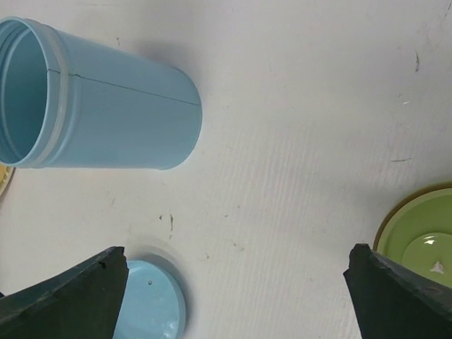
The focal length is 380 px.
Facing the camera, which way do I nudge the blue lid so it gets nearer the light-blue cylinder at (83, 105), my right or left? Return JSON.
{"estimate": "right"}
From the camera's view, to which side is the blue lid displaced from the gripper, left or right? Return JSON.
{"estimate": "left"}
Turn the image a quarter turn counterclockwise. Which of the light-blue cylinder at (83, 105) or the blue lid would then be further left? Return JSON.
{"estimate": "the light-blue cylinder"}
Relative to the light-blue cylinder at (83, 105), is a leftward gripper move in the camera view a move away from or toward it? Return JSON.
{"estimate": "toward"}
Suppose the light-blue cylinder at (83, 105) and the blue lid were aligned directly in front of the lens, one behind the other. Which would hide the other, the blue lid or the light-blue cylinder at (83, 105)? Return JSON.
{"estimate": "the light-blue cylinder"}
